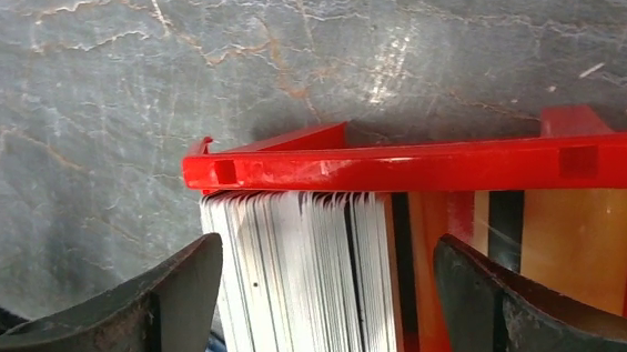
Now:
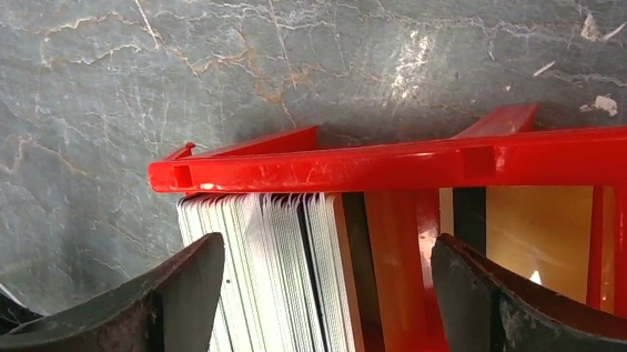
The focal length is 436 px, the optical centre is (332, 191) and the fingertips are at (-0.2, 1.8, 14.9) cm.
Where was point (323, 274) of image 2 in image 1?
[367, 278]
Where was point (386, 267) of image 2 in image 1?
[424, 271]
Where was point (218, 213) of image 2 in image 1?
[248, 212]
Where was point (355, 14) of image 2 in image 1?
[392, 7]
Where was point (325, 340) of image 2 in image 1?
[364, 346]
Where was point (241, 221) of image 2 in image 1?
[275, 221]
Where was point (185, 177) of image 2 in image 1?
[227, 172]
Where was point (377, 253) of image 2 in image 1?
[418, 257]
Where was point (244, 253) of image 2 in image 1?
[276, 255]
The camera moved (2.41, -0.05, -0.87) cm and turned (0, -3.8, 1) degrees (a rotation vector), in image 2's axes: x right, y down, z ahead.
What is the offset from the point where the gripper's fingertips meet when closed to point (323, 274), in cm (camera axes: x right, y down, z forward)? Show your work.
In image 1: (367, 278)
Lens distortion: small
Without the rotation = (367, 278) rotated by (0, 3.8, -1) degrees = (398, 278)
Parallax in x = 398 - 323 = 75 px
Pixels from centre = 398 - 332 = 66 px
Depth = (focal length * move right - pixels from centre * move ahead) / parallax = (436 * 2.41 - 66 * (-0.87)) / 75 = (1050.76 - (-57.42)) / 75 = 1108.18 / 75 = 14.8 cm
Right of the camera = (x - centre x) * depth / focal length = (323 - 332) * 14.8 / 436 = -0.3 cm
Down from the camera = (y - centre y) * depth / focal length = (274 - 191) * 14.8 / 436 = 2.8 cm
Offset = (right, down, depth) - fingertips = (-0.3, 2.8, 14.8) - (-0.2, 1.8, 14.9) = (-0.1, 1.0, -0.1) cm
Between the fingers? yes
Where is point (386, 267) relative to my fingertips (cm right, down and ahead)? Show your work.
In image 1: (424, 271)
Lens distortion: small
Without the rotation = (424, 271) rotated by (0, 3.8, -1) degrees = (456, 270)
Parallax in x = 456 - 386 = 70 px
Pixels from centre = 456 - 332 = 124 px
Depth = (focal length * move right - pixels from centre * move ahead) / parallax = (436 * 2.41 - 124 * (-0.87)) / 70 = (1050.76 - (-107.88)) / 70 = 1158.64 / 70 = 16.6 cm
Right of the camera = (x - centre x) * depth / focal length = (386 - 332) * 16.6 / 436 = 2.1 cm
Down from the camera = (y - centre y) * depth / focal length = (267 - 191) * 16.6 / 436 = 2.9 cm
Offset = (right, down, depth) - fingertips = (2.1, 2.9, 16.6) - (-0.2, 1.8, 14.9) = (2.3, 1.1, 1.7) cm
Between the fingers? no
